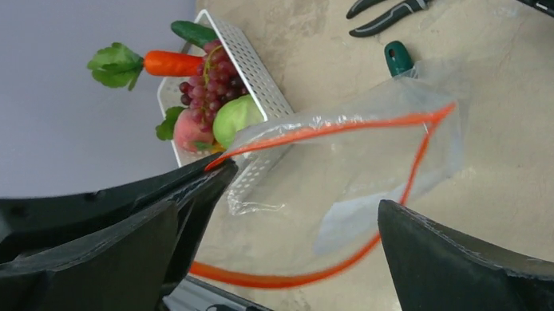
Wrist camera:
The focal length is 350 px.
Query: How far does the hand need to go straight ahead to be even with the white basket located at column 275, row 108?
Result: 29.4 centimeters
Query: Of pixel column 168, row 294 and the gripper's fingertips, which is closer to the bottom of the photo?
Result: pixel column 168, row 294
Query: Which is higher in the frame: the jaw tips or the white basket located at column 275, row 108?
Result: the white basket located at column 275, row 108
